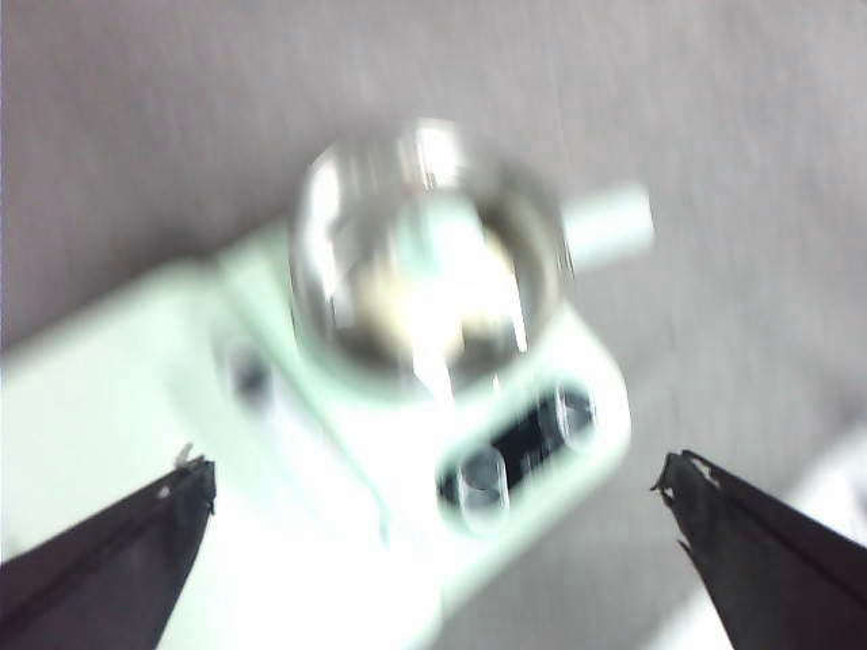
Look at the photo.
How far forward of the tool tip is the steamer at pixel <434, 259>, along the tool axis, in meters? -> The steamer at pixel <434, 259>: 0.185 meters.
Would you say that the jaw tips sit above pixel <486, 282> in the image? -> No.
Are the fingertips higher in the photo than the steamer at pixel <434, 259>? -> No.
